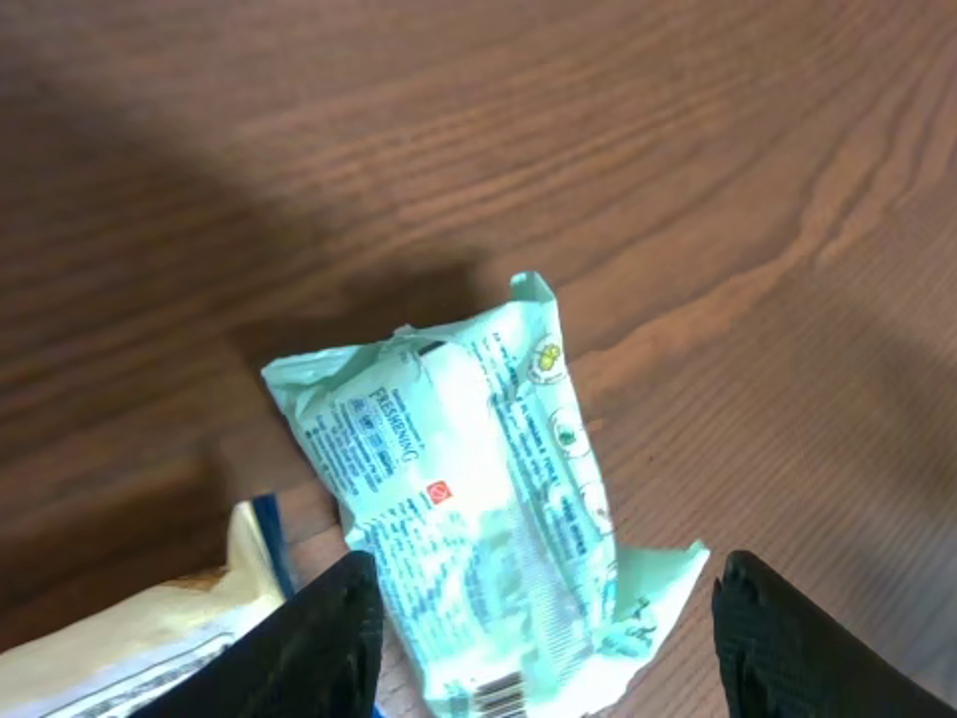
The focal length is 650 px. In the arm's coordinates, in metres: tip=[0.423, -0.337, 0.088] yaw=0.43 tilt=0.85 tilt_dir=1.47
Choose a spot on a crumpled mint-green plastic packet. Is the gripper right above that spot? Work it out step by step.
Crumpled mint-green plastic packet: at (477, 489)
Spot straight below the gripper: (401, 564)
Error right in the image ≈ 0.016 m
Error up in the image ≈ 0.017 m
Image right, in the arm's axes = (cos(yaw), sin(yaw)) = (cos(0.43), sin(0.43)) = (0.909, 0.417)
Image up, in the arm's axes = (-sin(yaw), cos(yaw)) = (-0.417, 0.909)
Move = error right × image right + error up × image up = 0.016 × (0.909, 0.417) + 0.017 × (-0.417, 0.909) = (0.007, 0.022) m
Target = tip + move = (0.423, -0.337) + (0.007, 0.022) = (0.430, -0.315) m
Length of the move = √(0.007² + 0.022²) = 0.023 m
Lined up (within 0.02 m)? 0.023 ≥ 0.02, so no
